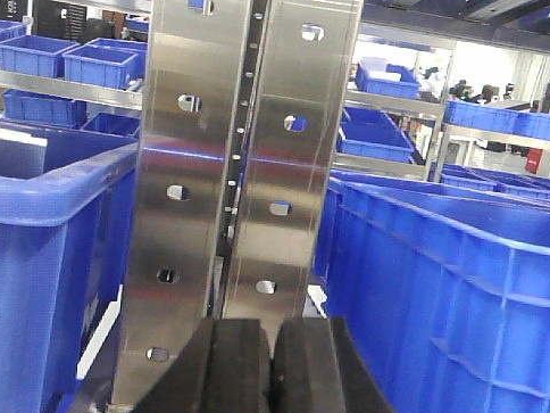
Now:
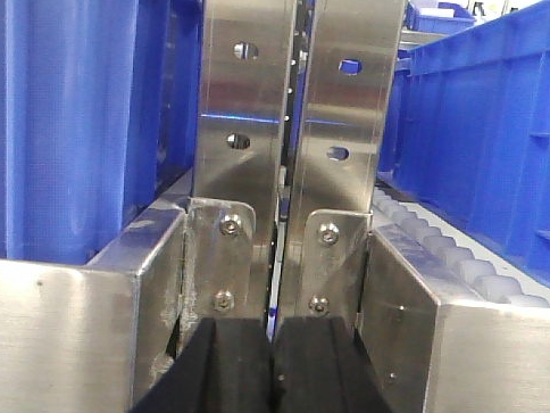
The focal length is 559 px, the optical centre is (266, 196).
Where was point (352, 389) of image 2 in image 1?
on the gripper
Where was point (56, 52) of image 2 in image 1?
out of view
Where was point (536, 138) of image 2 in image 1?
[435, 347]
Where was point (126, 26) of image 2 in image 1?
[48, 282]
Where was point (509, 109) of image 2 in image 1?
[417, 299]
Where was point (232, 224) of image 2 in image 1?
out of view
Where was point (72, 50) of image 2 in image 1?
out of view
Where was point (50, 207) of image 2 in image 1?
out of view
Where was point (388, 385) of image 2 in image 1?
out of view
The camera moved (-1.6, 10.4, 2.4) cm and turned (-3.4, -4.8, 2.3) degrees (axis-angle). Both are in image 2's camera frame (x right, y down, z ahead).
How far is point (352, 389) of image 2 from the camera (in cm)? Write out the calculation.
In image 1: it moves with the camera, so can't triangulate
Estimated depth ≈ 8.6 cm
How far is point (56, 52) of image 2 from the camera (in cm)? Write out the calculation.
In image 1: out of view, so can't triangulate
Estimated depth ≈ 22.5 cm
